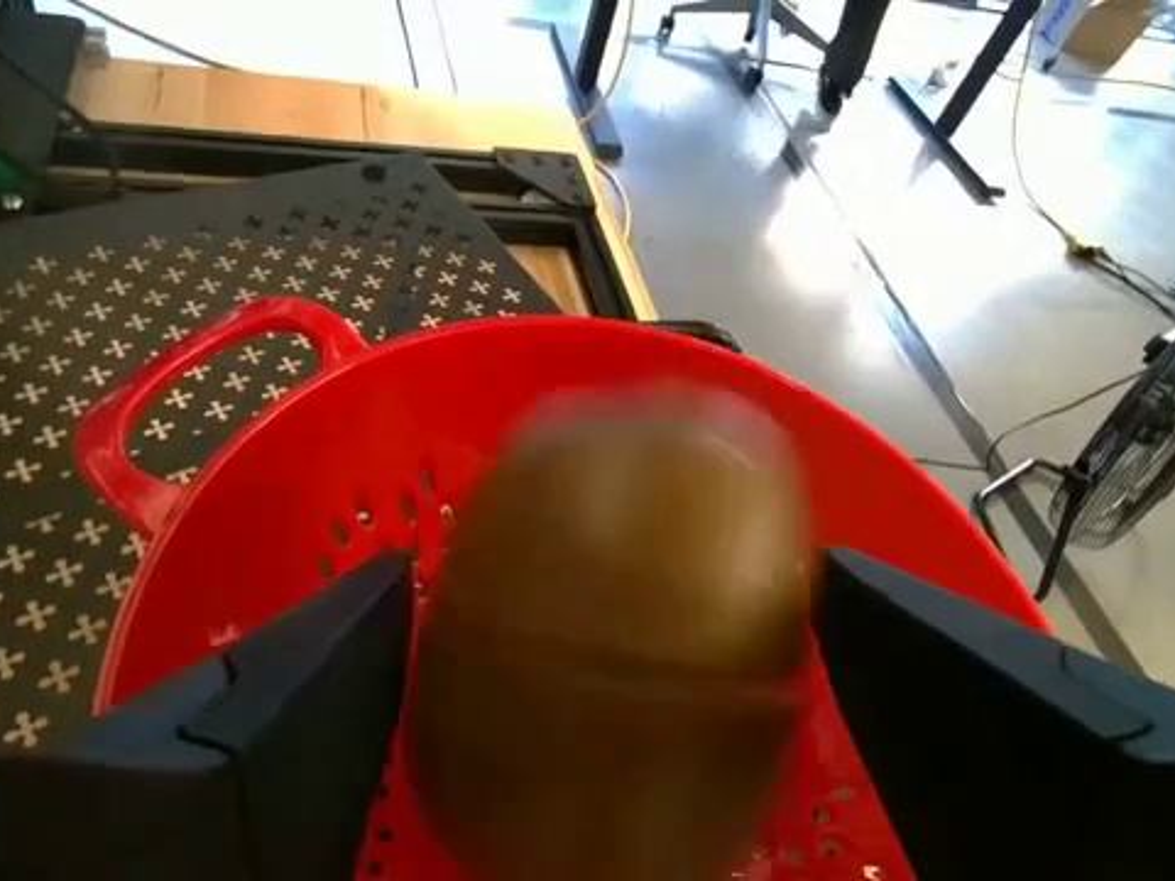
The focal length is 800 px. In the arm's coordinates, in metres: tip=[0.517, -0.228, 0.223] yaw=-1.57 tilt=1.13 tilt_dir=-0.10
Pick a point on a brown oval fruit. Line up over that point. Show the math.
Brown oval fruit: at (615, 588)
Spot straight below the gripper: (630, 577)
Offset right in the image ≈ -0.009 m
Offset up in the image ≈ -0.018 m
Image right, in the arm's axes = (cos(yaw), sin(yaw)) = (cos(-1.57), sin(-1.57)) = (0.001, -1.000)
Image up, in the arm's axes = (-sin(yaw), cos(yaw)) = (1.000, 0.001)
Move = offset right · image right + offset up · image up = -0.009 · (0.001, -1.000) + (-0.018) · (1.000, 0.001) = (-0.018, 0.009) m
Target = tip + move = (0.517, -0.228) + (-0.018, 0.009) = (0.499, -0.219) m
Length of the move = √((-0.018)² + 0.009²) = 0.02012 m
Lined up before moving (within 0.02 m)? 0.02012 ≥ 0.02, so no
